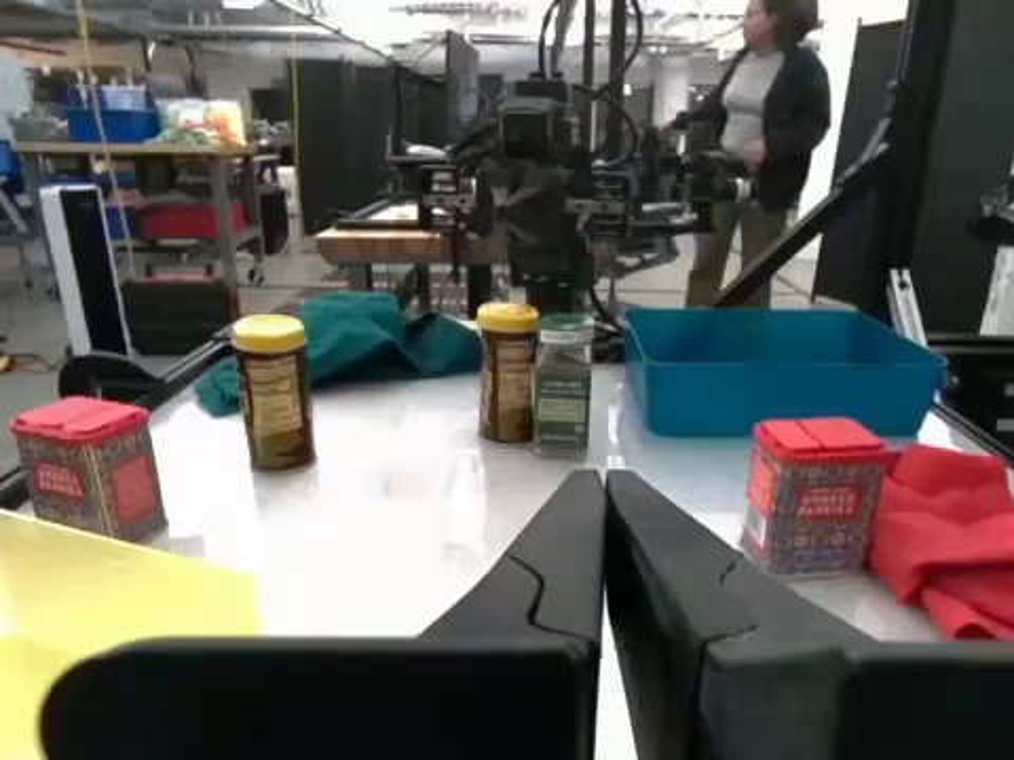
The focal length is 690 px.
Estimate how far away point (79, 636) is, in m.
0.343
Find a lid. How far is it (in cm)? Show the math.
Position in the image: (267, 334)
Edge pixels: (233, 333), (303, 333)
Span in pixels = 303 - 233 = 70 px
Actual span ~ 4.7 cm
Distance = focal length * actual span / span in pixels = 690 * 4.7 / 70 = 46.3 cm
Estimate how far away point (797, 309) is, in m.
0.739
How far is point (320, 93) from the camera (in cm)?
448.0
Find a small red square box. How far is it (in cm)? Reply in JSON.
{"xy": [83, 440], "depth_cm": 38.0}
